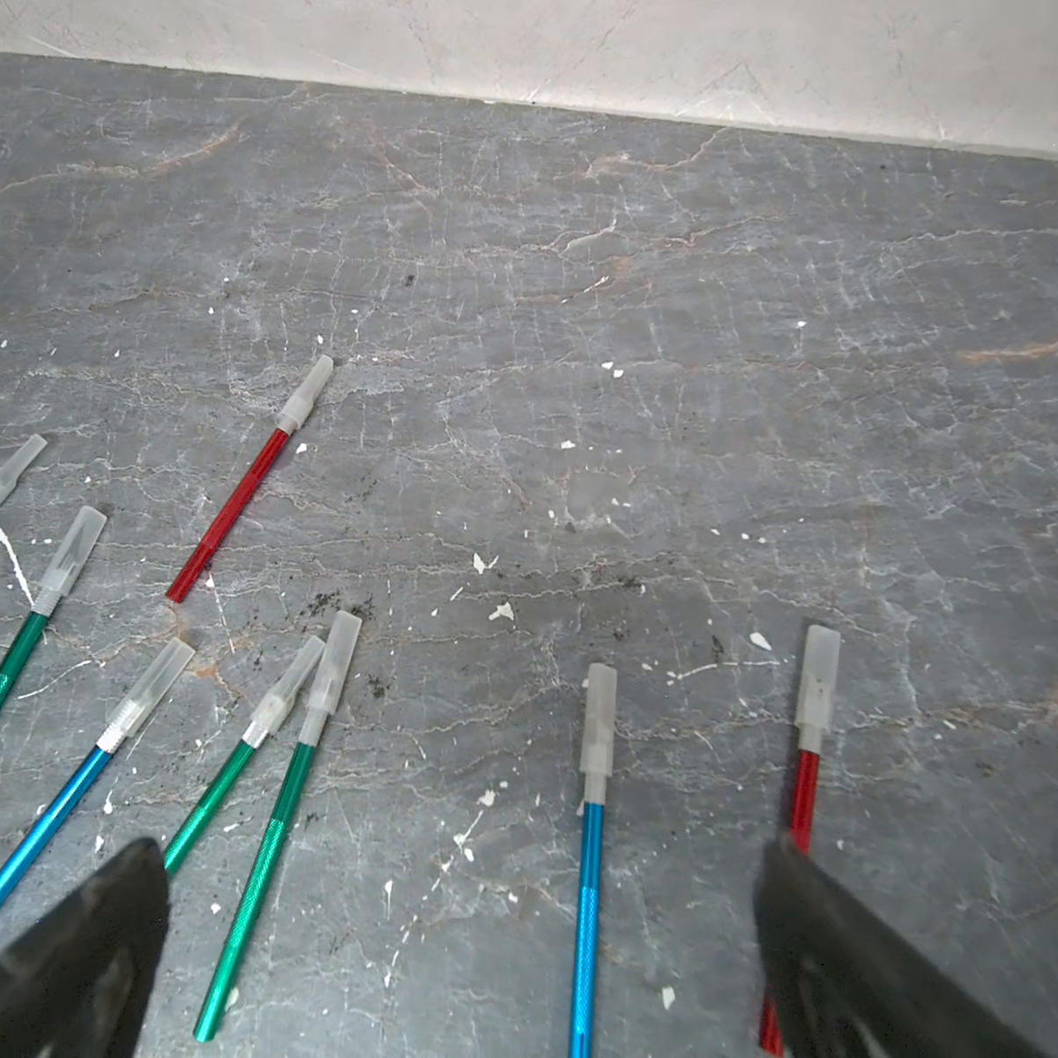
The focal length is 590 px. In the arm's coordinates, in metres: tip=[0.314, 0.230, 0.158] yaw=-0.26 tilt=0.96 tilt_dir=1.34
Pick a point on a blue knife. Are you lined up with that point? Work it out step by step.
Blue knife: at (586, 916)
Going straight down, the gripper lands at: (489, 870)
Error right in the image ~ 0.036 m
Error up in the image ~ -0.013 m
Image right, in the arm's axes = (cos(yaw), sin(yaw)) = (cos(-0.26), sin(-0.26)) = (0.966, -0.257)
Image up, in the arm's axes = (-sin(yaw), cos(yaw)) = (0.257, 0.966)
Move = error right * image right + error up * image up = 0.036 * (0.966, -0.257) + (-0.013) * (0.257, 0.966) = (0.031, -0.022) m
Goal = tip + move = (0.314, 0.230) + (0.031, -0.022) = (0.345, 0.208) m
Distance to move = sqrt(0.031**2 + (-0.022)**2) = 0.038 m
Lined up (within 0.02 m)? 0.038 >= 0.02, so no
